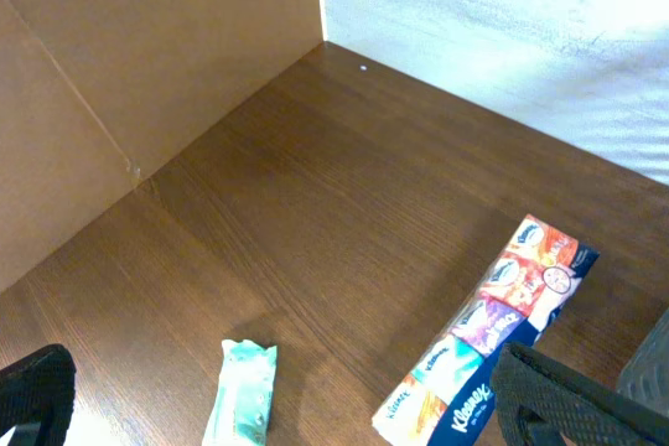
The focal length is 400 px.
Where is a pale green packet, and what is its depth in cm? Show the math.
Pixel: (242, 408)
Edges: (217, 391), (271, 399)
Apparent size = √((271 - 217)² + (399 - 391)²) = 55 px
Physical size ≈ 5.4 cm
Distance from the camera = focal length × physical size / apparent size = 400 × 5.4 / 55 = 39.3 cm
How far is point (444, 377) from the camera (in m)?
0.35
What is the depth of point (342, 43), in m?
0.71
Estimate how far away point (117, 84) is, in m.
0.51
